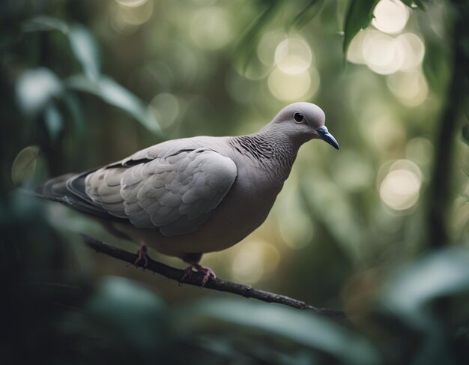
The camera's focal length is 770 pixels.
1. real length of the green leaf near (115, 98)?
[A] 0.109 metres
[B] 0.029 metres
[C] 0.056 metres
[A]
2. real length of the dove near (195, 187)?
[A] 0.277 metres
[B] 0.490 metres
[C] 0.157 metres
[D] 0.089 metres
[A]
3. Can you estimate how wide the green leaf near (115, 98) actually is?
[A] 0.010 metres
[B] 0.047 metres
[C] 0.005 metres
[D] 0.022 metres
[D]
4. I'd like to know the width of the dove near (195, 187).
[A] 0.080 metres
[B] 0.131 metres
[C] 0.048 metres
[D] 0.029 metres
[B]
